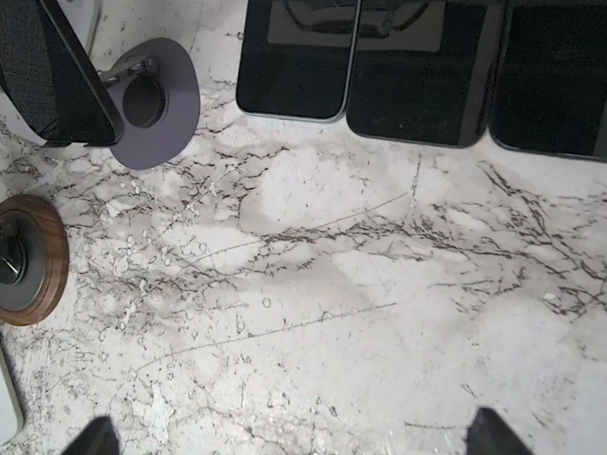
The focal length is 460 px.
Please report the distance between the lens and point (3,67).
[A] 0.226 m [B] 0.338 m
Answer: A
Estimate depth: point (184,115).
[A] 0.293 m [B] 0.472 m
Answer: A
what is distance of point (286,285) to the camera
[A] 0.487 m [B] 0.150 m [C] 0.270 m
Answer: C
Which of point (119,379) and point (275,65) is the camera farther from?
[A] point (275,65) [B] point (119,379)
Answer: B
